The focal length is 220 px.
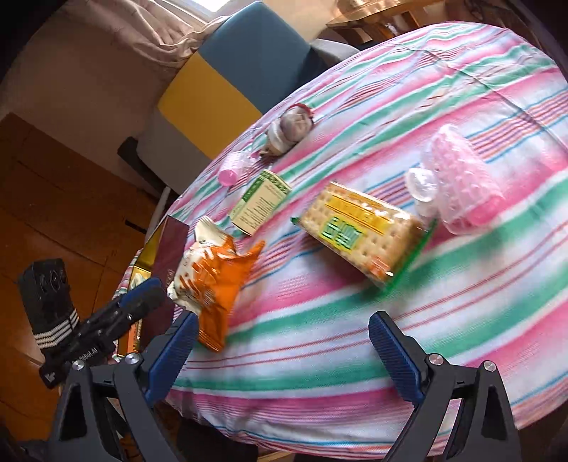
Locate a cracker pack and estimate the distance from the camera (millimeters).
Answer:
(362,231), 131 millimeters

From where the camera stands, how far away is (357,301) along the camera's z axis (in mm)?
132

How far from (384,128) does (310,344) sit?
0.673 feet

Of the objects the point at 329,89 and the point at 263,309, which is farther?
the point at 329,89

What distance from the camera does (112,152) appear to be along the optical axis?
1172 millimetres

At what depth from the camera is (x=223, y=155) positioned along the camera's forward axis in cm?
47.0

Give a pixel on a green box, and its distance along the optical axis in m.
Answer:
[261,203], 0.233 m

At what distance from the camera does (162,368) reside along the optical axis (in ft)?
0.221

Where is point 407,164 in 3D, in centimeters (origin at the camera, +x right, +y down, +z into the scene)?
(10.0, -6.9, 14.6)

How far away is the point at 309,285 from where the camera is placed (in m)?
0.165

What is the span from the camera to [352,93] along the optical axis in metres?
0.237

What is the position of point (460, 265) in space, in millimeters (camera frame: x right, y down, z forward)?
(101, 9, 94)

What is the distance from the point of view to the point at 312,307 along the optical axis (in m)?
0.153

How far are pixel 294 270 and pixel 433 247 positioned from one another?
0.361 ft

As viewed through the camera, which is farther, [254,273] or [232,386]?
[254,273]

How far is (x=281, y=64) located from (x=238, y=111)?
29.8 centimetres

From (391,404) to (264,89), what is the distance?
1037 millimetres

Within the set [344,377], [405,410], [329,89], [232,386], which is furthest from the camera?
[329,89]

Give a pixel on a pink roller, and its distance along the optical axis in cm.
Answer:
(462, 185), 8.2 cm

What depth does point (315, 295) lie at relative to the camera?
0.515 feet

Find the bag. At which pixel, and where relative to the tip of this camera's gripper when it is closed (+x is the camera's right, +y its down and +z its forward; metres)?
[213, 281], offset (-0.065, -0.008, 0.062)
